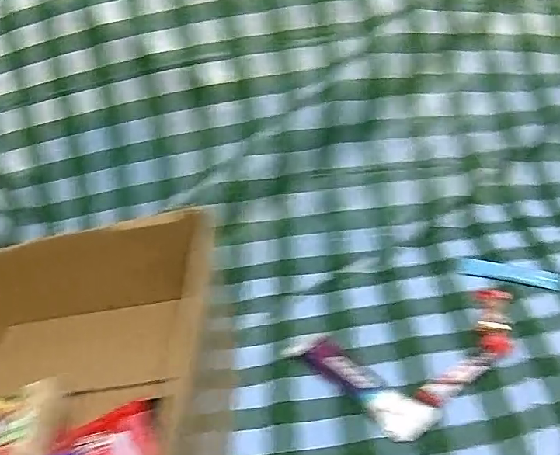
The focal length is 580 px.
(1) Guess how far the spot at pixel (333,211) is from the lens.
Solution: 69.6 cm.
(2) Say the depth of the spot at pixel (36,434).
Solution: 41.4 cm.
(3) Kindly provide the distance between the spot at pixel (36,434) and the spot at pixel (216,212).
Solution: 34.3 cm.
(4) How far is the spot at pixel (540,308) from where the picture was taken?
Solution: 52.9 cm.
(5) Could you estimate how far the spot at pixel (334,13) is from the camera?
Solution: 72.9 cm.
